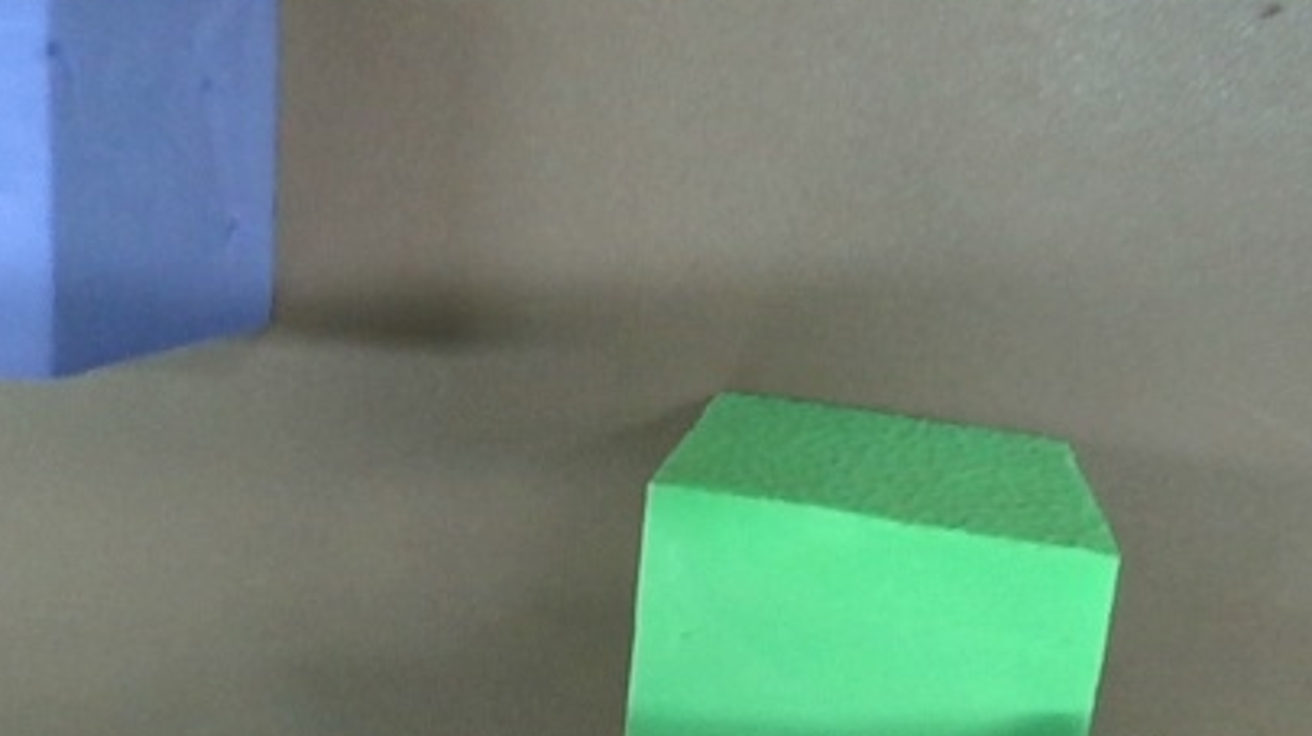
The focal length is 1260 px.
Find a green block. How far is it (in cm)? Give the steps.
Location: (869, 588)
Edges: (635, 652), (1087, 720)
Size in the image = √((1087 - 635)² + (720 - 652)²) = 457 px
Actual size ≈ 5.2 cm
Depth = focal length · actual size / size in the image = 1260 · 5.2 / 457 = 14.3 cm
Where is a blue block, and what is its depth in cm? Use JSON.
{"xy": [27, 102], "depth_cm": 15.7}
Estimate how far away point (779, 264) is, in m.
0.208
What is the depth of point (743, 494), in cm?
14.4
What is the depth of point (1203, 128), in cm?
20.2
